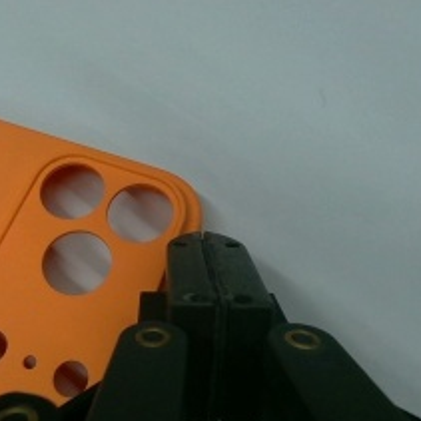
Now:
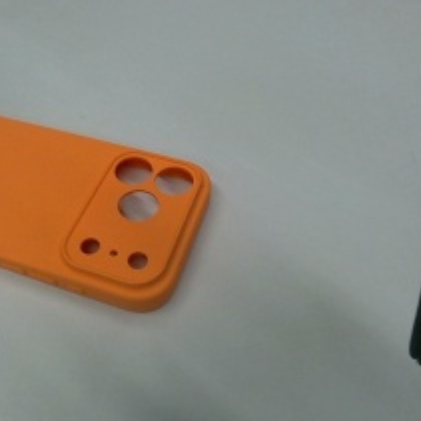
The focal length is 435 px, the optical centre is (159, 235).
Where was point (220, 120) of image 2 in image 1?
[57, 40]
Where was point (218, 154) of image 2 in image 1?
[42, 96]
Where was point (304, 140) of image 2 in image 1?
[173, 70]
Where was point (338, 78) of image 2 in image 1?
out of view
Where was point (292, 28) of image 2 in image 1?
out of view
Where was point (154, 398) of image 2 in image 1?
out of view
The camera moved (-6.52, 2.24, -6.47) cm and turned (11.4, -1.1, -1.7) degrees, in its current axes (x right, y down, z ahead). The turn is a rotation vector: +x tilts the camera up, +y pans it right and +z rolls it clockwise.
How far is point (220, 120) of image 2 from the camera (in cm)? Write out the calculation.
Match in image 1: (57, 40)
Lens distortion: small
Corrected for the turn = (57, 40) rotated by (-11.4, 1.1, 1.7) degrees = (76, 135)
Disparity in x = 76 - 220 = -144 px
Pixels from centre = 76 - 159 = -83 px
Depth = (focal length * move right - pixels from centre * move ahead) / disparity = (435 * (-6.52) - (-83) * (-6.47)) / (-144) = (-2836.2 - 537.01) / (-144) = -3373.21 / (-144) = 23.4 cm
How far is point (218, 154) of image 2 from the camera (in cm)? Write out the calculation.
Match in image 1: (42, 96)
Lens distortion: small
Corrected for the turn = (42, 96) rotated by (-11.4, 1.1, 1.7) degrees = (58, 184)
Disparity in x = 58 - 218 = -160 px
Pixels from centre = 58 - 159 = -101 px
Depth = (focal length * move right - pixels from centre * move ahead) / disparity = (435 * (-6.52) - (-101) * (-6.47)) / (-160) = (-2836.2 - 653.47) / (-160) = -3489.67 / (-160) = 21.8 cm
